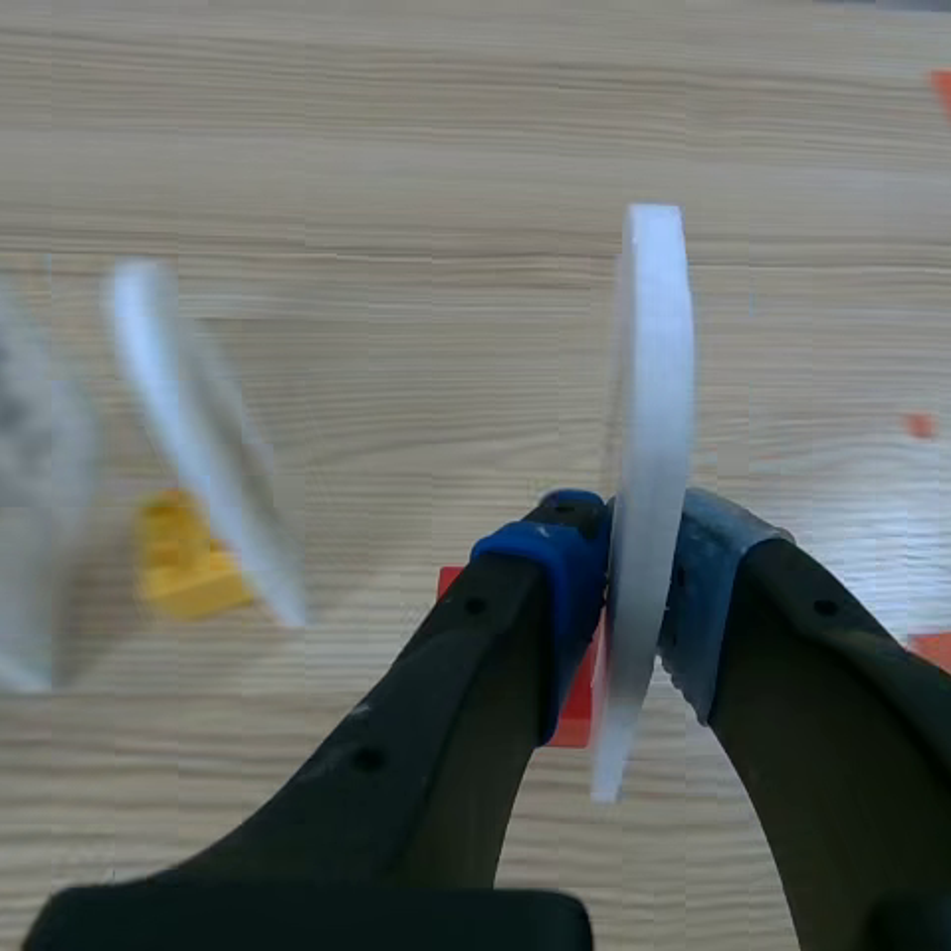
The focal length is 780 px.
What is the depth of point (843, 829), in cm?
9.8
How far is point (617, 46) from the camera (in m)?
0.392
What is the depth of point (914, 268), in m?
0.329
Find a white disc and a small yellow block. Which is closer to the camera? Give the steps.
White disc: pixel (652, 288), depth ≈ 10.7 cm
Small yellow block: pixel (191, 579), depth ≈ 21.2 cm
Compare the depths: 10.7 < 21.2
Closer: white disc
